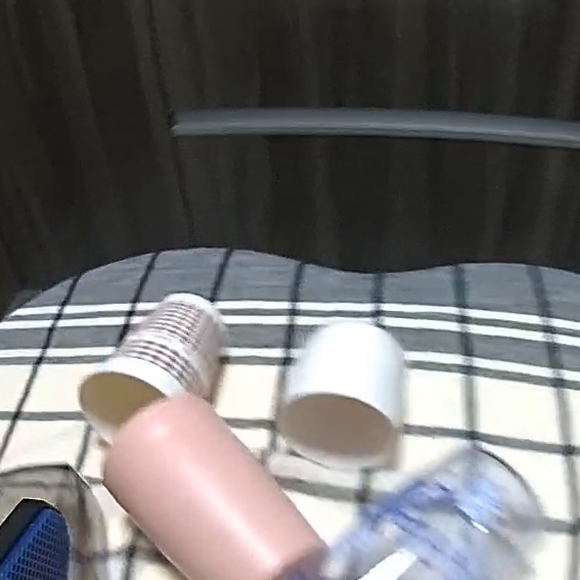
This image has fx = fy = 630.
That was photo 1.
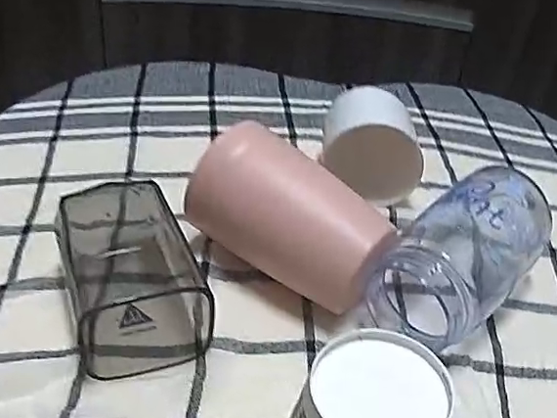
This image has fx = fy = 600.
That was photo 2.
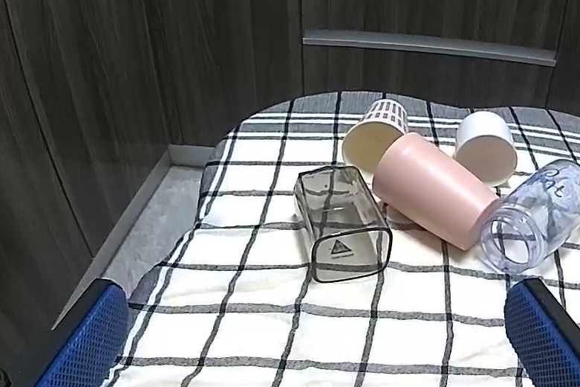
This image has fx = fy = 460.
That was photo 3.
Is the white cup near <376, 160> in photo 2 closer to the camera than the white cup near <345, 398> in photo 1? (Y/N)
N

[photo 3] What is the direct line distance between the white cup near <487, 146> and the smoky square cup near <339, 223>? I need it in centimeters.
19 centimeters

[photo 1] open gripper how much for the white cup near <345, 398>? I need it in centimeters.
7 centimeters

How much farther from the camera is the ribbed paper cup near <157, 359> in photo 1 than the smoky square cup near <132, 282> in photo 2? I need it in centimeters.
7 centimeters

